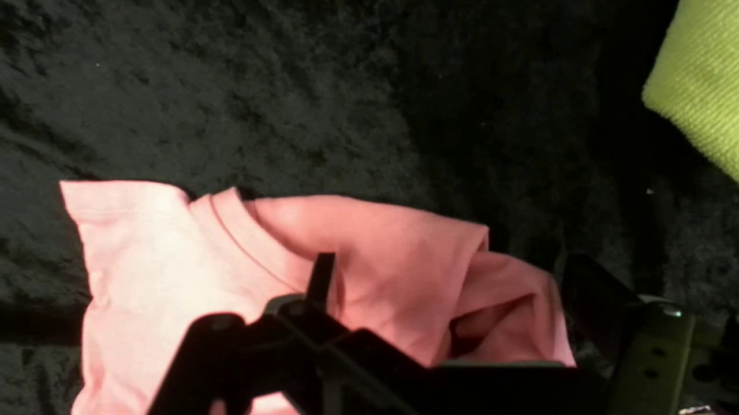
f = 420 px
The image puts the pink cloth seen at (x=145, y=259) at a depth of 199 mm.
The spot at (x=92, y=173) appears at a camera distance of 198 mm.
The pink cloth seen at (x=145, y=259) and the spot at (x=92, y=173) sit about 48 mm from each other.
